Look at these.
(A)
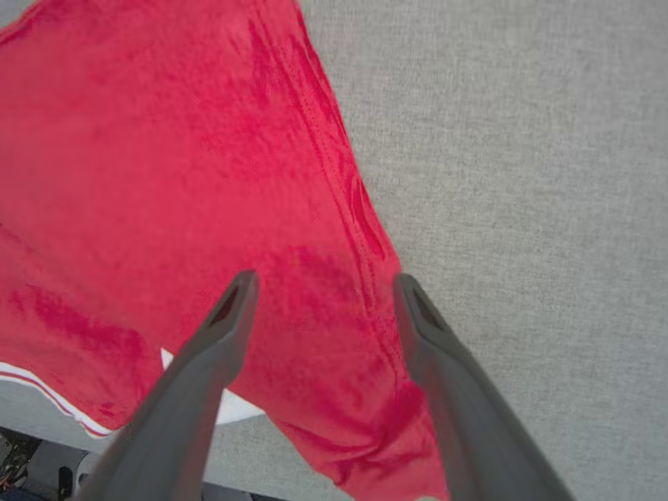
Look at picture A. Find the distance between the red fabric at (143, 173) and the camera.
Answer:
Around 169 mm.
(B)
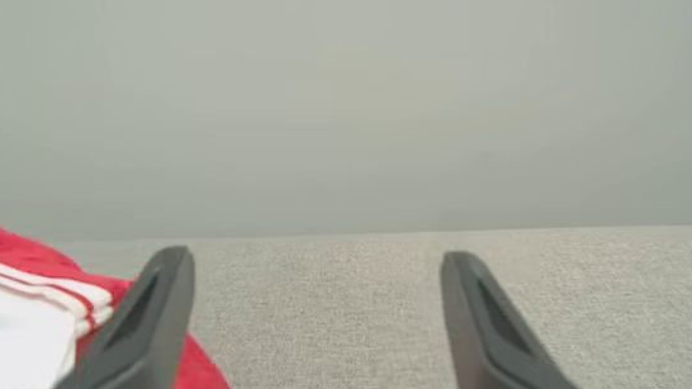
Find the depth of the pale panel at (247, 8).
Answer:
602 mm.
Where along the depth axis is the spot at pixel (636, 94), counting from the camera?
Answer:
Maybe 635 mm.
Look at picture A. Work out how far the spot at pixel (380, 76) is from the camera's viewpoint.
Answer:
Depth: 167 mm.
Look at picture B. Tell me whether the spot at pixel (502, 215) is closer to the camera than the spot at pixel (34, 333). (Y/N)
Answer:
N.
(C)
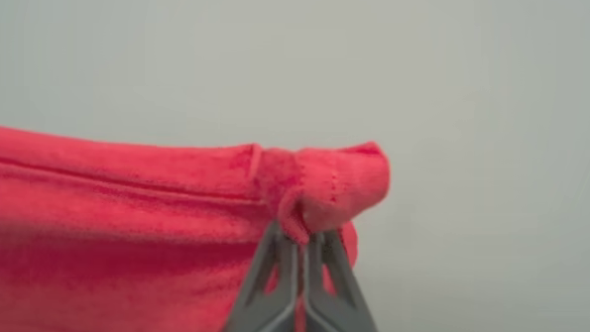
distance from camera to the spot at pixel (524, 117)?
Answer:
Around 505 mm.
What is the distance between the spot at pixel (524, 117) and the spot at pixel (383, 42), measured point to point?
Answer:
I get 163 mm.
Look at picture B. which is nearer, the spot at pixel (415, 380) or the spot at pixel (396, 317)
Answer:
The nearer one is the spot at pixel (415, 380).
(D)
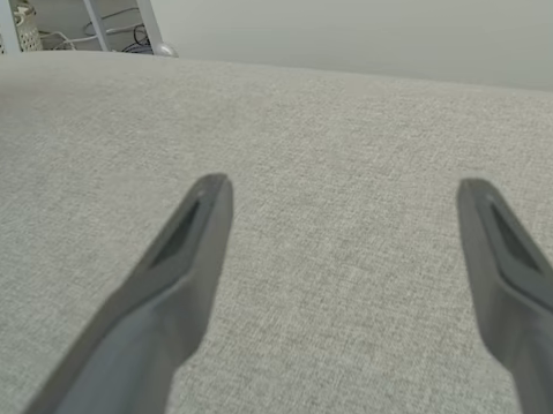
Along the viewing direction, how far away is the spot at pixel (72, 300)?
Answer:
253 mm or so.
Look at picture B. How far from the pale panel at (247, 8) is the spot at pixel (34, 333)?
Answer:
Straight line: 488 mm.
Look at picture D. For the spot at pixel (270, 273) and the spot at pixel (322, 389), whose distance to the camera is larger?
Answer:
Probably the spot at pixel (270, 273).
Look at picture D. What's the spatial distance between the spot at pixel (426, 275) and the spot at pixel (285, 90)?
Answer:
I'd say 199 mm.
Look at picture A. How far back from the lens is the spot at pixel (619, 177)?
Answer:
Approximately 170 mm.
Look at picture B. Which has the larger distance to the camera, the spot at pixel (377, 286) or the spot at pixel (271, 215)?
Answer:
The spot at pixel (271, 215).
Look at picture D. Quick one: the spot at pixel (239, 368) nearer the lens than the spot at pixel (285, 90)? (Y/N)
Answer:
Y.
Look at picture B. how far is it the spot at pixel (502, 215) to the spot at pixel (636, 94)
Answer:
Straight line: 178 mm.
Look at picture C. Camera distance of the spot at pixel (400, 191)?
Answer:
Somewhere near 582 mm.
